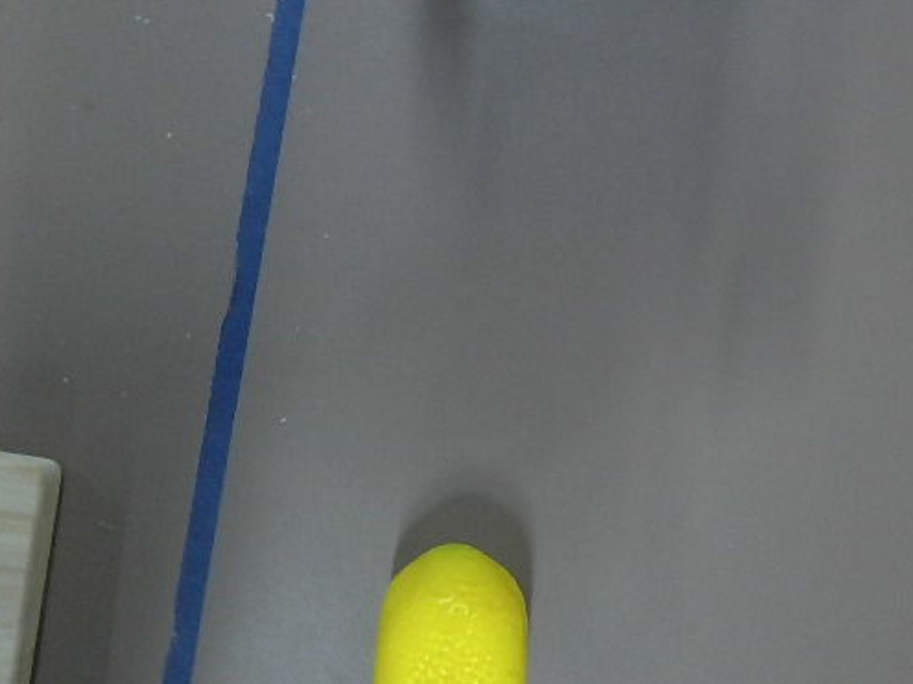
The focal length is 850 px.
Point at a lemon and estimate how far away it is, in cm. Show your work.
Location: (449, 673)
Endpoints: (374, 666), (525, 677)
Span in the image = √((525 - 374)² + (677 - 666)²) = 151 px
True span ≈ 5.0 cm
Depth = focal length × true span / span in the image = 850 × 5.0 / 151 = 28.1 cm
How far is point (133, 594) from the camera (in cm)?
30.4
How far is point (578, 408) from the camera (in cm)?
31.6
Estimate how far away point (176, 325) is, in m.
0.30
